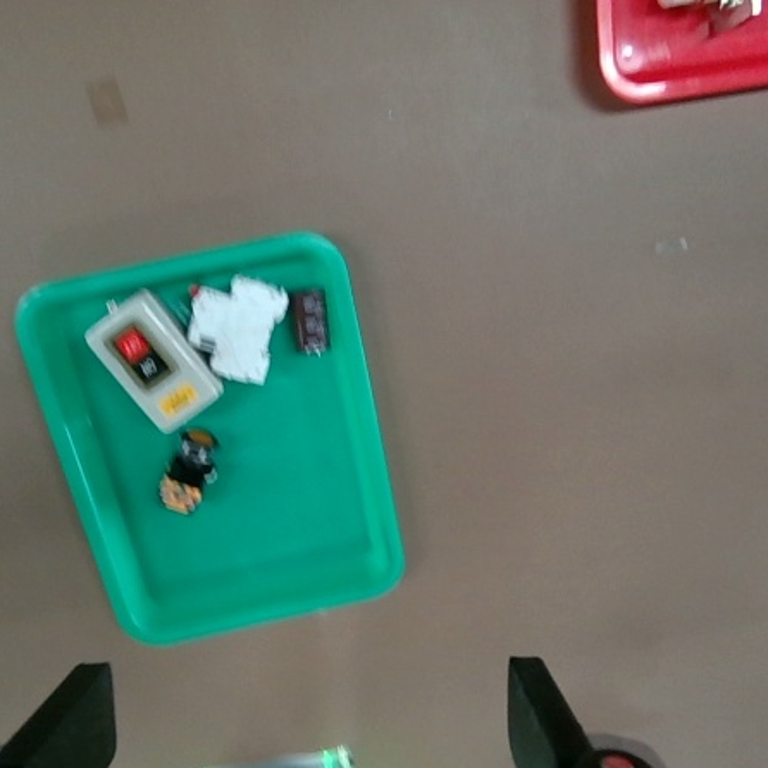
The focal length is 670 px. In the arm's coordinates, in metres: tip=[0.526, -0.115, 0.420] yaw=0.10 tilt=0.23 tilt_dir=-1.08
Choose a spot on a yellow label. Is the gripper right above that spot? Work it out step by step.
Yellow label: pixel (185, 395)
Going straight down, the gripper lands at: (298, 347)
Gap right in the image: about -0.089 m
Gap up in the image: about -0.026 m
Image right, in the arm's axes = (cos(yaw), sin(yaw)) = (cos(0.10), sin(0.10)) = (0.995, 0.100)
Image up, in the arm's axes = (-sin(yaw), cos(yaw)) = (-0.100, 0.995)
Move = gap right * image right + gap up * image up = -0.089 * (0.995, 0.100) + (-0.026) * (-0.100, 0.995) = (-0.086, -0.035) m
Target = tip + move = (0.526, -0.115) + (-0.086, -0.035) = (0.440, -0.150) m
Distance to move = sqrt((-0.086)^2 + (-0.035)^2) = 0.093 m
Lined up (within 0.02 m)? 0.093 >= 0.02, so no
